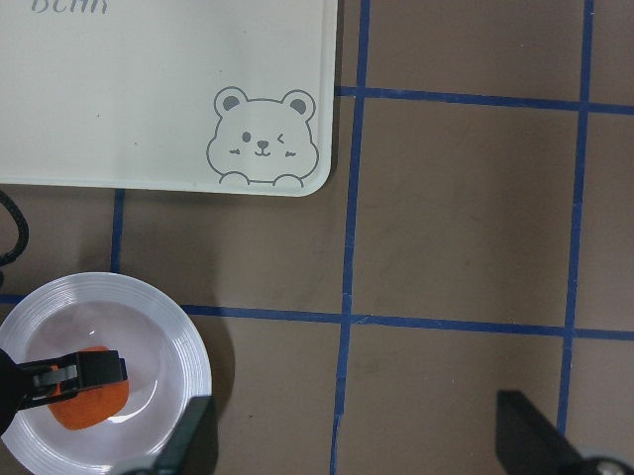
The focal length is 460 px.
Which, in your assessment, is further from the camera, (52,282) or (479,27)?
(479,27)

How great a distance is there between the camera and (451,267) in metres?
0.488

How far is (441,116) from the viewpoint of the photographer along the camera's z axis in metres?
0.485

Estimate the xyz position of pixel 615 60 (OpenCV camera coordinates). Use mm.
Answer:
(313, -186, 486)

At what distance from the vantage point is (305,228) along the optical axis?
485 millimetres

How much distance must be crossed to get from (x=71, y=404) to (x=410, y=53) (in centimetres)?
46.7

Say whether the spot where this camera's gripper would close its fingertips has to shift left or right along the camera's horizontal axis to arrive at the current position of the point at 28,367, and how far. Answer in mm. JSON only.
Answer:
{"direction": "left", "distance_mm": 233}

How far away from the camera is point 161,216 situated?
1.582ft

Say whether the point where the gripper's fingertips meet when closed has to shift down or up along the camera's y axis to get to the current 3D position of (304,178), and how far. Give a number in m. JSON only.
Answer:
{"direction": "up", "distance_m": 0.119}

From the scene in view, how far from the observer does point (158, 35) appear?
477 mm

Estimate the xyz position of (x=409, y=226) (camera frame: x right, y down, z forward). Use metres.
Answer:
(0.092, -0.009, 0.486)

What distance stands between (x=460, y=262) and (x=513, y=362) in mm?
122

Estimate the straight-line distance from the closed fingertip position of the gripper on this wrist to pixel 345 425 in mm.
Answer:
360

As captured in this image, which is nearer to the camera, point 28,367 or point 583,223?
point 28,367

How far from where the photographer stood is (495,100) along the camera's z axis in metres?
0.485

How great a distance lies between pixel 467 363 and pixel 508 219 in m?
0.161

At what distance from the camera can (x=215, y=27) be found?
1.566ft

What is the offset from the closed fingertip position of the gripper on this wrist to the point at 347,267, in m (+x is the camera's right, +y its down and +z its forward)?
(0.015, -0.025, 0.327)

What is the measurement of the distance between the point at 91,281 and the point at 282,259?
19.0cm

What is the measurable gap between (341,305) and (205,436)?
1.179ft

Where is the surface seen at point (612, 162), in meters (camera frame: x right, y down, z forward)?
(0.310, -0.077, 0.488)

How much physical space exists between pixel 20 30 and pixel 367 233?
16.57 inches

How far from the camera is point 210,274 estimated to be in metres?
0.484

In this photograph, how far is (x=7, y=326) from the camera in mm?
449

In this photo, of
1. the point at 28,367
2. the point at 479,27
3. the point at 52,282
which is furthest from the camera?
the point at 479,27

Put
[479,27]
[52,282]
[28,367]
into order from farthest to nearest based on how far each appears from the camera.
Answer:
[479,27]
[52,282]
[28,367]

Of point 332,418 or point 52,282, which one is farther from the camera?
point 332,418
